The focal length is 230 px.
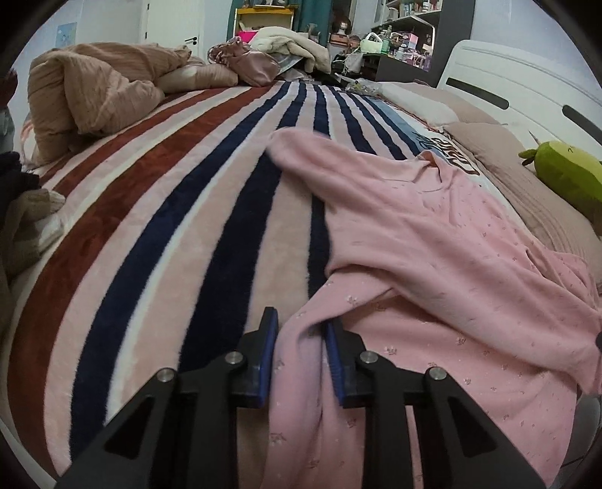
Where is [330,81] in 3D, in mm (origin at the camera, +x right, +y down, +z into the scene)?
(245, -1379, 1451)

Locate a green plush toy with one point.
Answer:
[564, 173]

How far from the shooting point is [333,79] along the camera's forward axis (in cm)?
144.3

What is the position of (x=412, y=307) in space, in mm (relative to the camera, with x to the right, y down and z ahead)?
(70, 33, 129)

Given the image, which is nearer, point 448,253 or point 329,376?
point 329,376

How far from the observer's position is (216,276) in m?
0.143

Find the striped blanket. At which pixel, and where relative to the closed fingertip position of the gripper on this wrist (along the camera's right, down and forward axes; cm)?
[169, 210], offset (-11.7, -7.4, 5.1)

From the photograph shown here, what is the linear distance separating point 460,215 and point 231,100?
0.620 meters

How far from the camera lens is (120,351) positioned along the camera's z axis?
9.6 centimetres

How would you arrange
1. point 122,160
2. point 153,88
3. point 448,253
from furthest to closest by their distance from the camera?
point 153,88 → point 122,160 → point 448,253

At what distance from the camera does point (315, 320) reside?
0.105 meters

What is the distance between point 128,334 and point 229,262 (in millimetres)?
85

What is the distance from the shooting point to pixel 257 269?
0.152m

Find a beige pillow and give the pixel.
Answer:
[500, 150]

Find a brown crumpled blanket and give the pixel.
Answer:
[94,87]

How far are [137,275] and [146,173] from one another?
0.162m

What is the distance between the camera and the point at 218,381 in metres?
0.062

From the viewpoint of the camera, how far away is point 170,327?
0.114 meters

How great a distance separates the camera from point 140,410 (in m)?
0.045

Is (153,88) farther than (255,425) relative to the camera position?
Yes

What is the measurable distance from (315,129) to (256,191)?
0.858 ft
